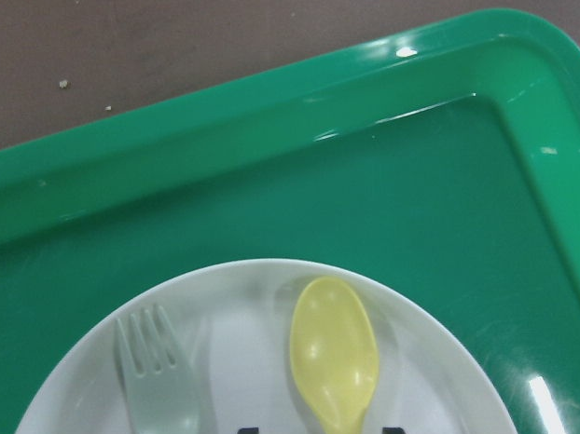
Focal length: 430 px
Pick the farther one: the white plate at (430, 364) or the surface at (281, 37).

the surface at (281, 37)

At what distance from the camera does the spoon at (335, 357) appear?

161 millimeters

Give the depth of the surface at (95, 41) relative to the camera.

194 millimeters

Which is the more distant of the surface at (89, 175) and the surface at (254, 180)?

the surface at (254, 180)

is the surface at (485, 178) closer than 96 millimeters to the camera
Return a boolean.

false

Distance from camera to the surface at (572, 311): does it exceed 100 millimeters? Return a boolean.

true

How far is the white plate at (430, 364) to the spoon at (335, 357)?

39 millimeters

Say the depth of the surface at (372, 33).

201 millimeters

